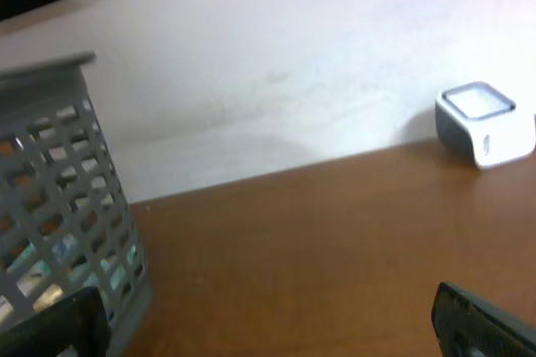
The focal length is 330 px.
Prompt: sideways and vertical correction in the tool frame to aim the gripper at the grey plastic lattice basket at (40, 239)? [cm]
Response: 18.1 to the left, 8.1 down

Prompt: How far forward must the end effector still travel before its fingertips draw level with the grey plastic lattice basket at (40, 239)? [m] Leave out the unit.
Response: 0.144

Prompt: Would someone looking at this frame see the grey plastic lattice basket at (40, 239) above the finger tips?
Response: yes

